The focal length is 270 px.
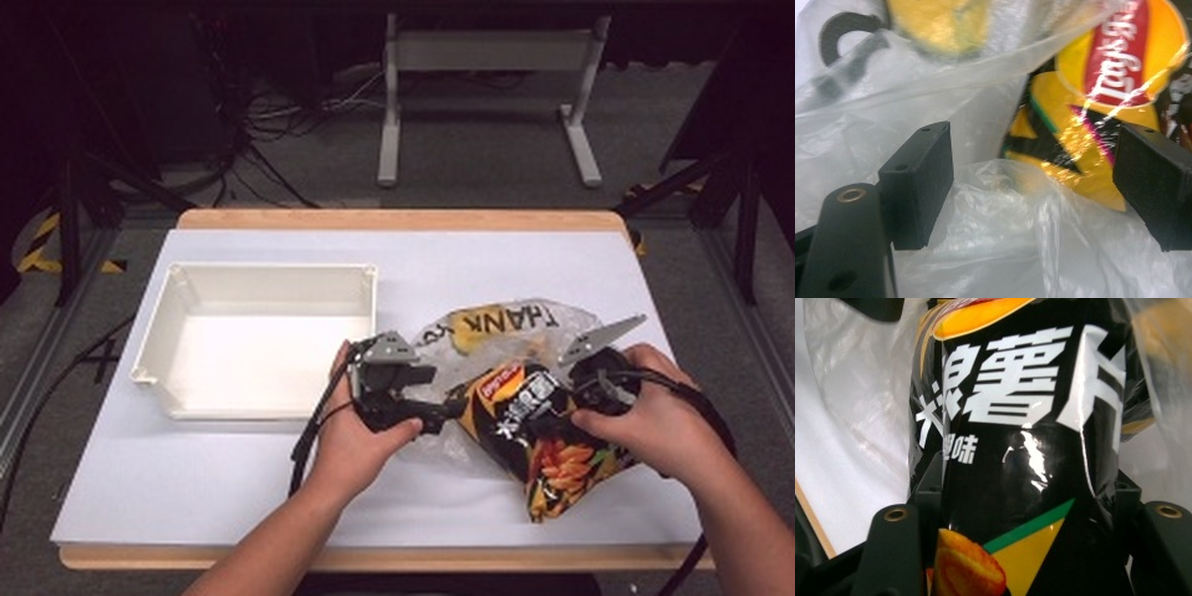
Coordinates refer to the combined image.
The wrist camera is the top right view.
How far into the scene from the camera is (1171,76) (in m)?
0.131

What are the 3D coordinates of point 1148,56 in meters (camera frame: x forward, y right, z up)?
(0.132, 0.080, 0.048)

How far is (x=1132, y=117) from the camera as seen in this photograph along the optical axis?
13.7cm

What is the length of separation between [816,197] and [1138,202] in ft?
0.569

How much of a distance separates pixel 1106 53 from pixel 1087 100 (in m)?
0.026

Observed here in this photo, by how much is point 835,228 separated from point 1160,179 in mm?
89

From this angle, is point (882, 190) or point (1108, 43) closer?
point (882, 190)

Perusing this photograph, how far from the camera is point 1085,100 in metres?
0.142

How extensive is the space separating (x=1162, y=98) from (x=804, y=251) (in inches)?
6.25

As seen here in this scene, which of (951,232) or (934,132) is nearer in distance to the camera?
(934,132)

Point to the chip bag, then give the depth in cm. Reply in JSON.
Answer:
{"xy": [1100, 93], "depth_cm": 13.9}

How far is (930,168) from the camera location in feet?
0.283

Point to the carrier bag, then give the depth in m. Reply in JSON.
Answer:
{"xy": [1014, 242], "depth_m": 0.153}

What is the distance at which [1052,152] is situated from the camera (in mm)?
151

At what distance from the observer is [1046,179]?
0.154m

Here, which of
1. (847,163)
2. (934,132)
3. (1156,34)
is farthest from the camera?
(847,163)

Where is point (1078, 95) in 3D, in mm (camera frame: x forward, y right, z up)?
(143, 46, 29)

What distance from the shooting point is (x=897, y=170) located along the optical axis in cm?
7.5

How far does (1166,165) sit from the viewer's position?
75mm
